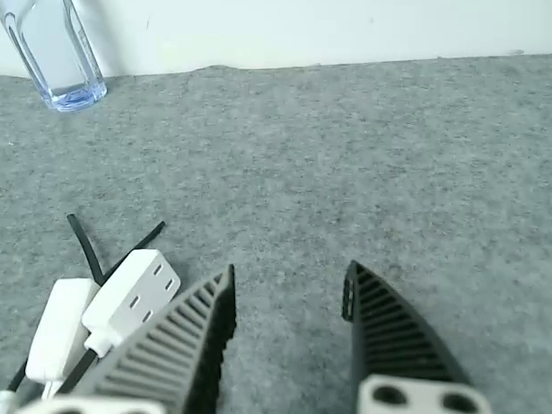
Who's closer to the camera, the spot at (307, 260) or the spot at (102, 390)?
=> The spot at (102, 390) is closer to the camera.
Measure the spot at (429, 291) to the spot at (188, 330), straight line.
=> Approximately 0.176 m.
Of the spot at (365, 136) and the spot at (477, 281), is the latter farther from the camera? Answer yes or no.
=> No
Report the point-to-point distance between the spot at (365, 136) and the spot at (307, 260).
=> Somewhere around 0.139 m.
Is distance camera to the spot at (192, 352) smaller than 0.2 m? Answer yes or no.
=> Yes
